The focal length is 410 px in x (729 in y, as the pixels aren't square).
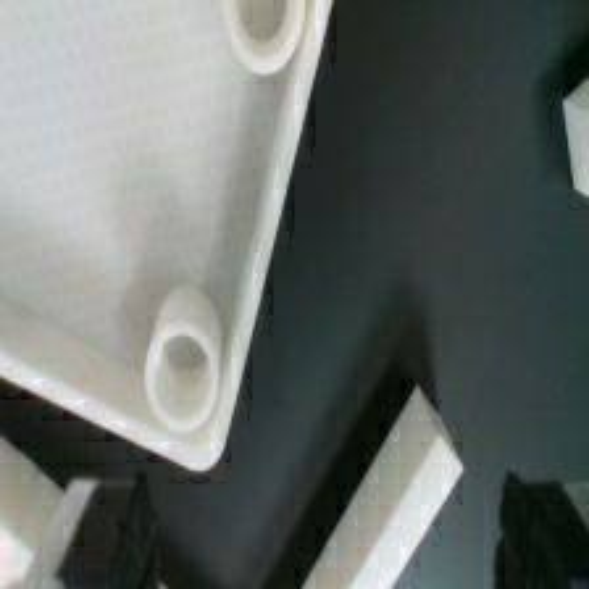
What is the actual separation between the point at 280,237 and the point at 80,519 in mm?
147

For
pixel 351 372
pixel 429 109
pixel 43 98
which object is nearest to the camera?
pixel 43 98

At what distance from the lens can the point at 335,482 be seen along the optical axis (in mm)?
252

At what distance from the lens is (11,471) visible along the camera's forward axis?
0.690ft

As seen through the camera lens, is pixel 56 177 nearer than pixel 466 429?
Yes

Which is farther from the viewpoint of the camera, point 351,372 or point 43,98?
point 351,372

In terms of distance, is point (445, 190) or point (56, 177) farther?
point (445, 190)

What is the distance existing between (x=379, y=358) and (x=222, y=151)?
0.359ft

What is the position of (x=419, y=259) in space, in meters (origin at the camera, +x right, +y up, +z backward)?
(0.066, 0.009, -0.227)

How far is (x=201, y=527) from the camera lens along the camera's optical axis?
246 millimetres

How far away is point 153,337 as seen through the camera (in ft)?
0.632

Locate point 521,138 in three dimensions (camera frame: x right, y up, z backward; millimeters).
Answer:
(118, 45, -220)

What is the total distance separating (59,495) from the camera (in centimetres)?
22.3

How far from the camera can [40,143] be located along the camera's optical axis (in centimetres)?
18.7

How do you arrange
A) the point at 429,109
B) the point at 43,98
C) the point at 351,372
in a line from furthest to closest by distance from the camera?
the point at 351,372 > the point at 429,109 > the point at 43,98

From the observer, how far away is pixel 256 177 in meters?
0.203

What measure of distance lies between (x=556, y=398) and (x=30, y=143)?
0.301 meters

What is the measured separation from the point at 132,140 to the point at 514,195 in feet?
0.646

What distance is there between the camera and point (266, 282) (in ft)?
0.714

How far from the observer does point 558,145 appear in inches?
8.83

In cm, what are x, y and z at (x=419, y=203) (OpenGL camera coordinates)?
(6.4, 2.6, -22.0)

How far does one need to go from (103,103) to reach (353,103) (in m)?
0.116

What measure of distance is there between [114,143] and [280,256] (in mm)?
83
